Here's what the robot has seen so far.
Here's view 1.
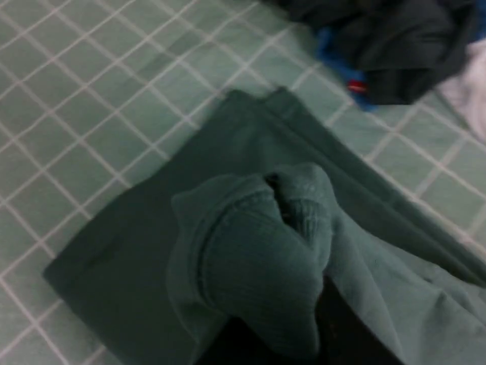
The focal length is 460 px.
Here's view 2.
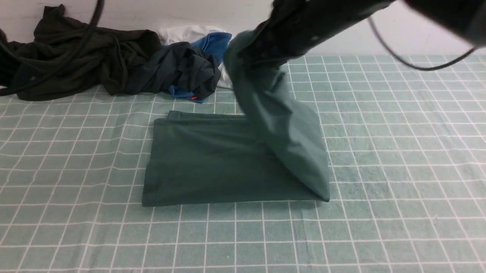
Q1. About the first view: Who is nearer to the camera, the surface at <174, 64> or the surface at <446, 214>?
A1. surface at <446, 214>

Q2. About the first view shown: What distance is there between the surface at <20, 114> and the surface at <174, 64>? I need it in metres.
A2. 0.152

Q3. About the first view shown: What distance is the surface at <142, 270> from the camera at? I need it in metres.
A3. 0.369

